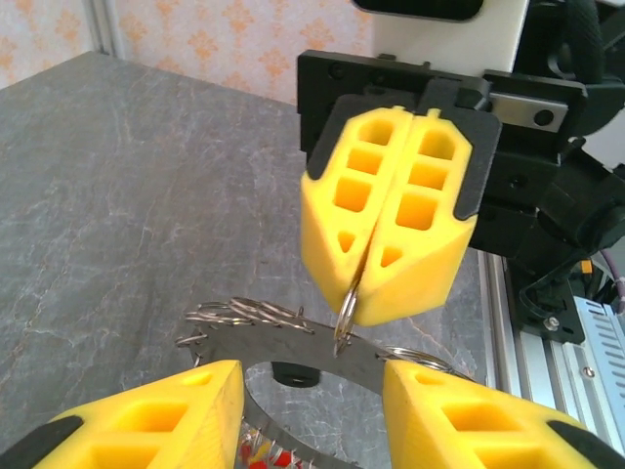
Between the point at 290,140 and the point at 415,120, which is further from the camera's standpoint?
the point at 290,140

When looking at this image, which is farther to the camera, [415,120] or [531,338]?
[531,338]

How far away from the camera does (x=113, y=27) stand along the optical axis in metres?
0.73

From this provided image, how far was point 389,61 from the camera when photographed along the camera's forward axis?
144 mm

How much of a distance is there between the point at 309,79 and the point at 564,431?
13.4 cm

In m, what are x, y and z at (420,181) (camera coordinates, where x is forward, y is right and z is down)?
(0.112, 0.033, -0.016)

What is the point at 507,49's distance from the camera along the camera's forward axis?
12.9 cm

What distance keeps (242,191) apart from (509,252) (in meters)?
0.36

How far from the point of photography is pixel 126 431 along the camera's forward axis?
6.1cm

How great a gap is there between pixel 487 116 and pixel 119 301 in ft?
1.08

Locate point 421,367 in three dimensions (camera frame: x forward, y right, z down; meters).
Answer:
(0.084, 0.025, 0.029)

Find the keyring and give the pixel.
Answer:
[293, 345]

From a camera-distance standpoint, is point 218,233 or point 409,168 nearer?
point 409,168

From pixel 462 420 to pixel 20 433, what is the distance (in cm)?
30.7

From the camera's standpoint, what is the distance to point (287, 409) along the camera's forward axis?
0.968 feet

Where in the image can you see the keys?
(262, 455)

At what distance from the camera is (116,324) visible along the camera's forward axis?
0.32 metres

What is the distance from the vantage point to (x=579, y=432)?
0.198ft

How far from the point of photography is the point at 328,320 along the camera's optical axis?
359 mm
